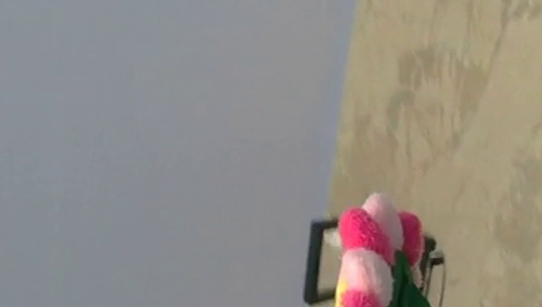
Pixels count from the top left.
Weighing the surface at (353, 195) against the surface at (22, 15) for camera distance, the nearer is the surface at (22, 15).
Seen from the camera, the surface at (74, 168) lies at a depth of 53.3 centimeters.
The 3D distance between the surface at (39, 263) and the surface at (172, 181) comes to 12.1 centimeters.
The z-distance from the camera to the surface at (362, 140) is 57.1 centimeters.
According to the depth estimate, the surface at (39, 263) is 54.0 centimeters from the camera.
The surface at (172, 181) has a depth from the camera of 57.0 centimeters.
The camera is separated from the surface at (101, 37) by 51.7 centimeters.
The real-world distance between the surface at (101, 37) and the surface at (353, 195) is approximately 24.1 centimeters.
